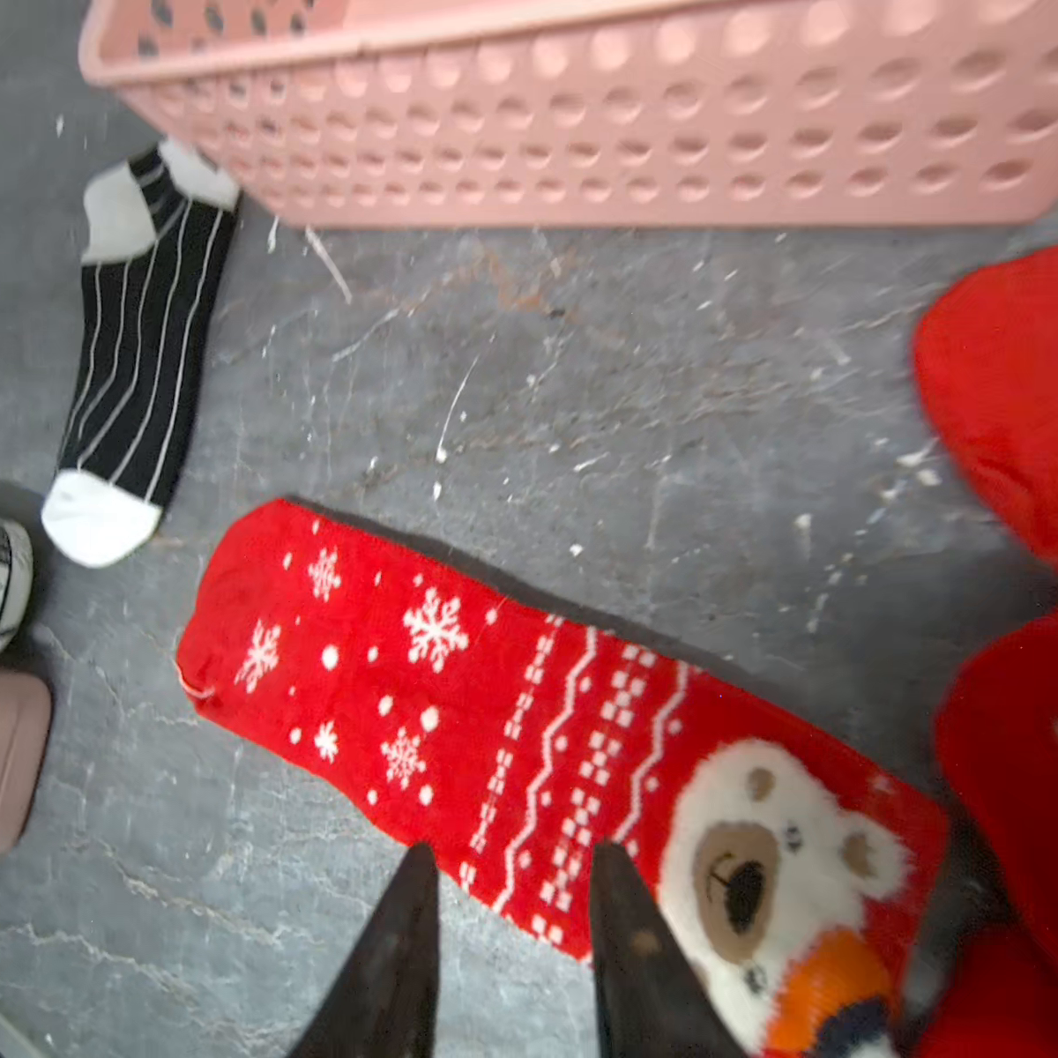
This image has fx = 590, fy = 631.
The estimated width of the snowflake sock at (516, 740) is 7.8 cm.
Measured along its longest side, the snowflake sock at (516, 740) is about 23.4 cm.
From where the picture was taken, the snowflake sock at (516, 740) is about 16.9 cm away.
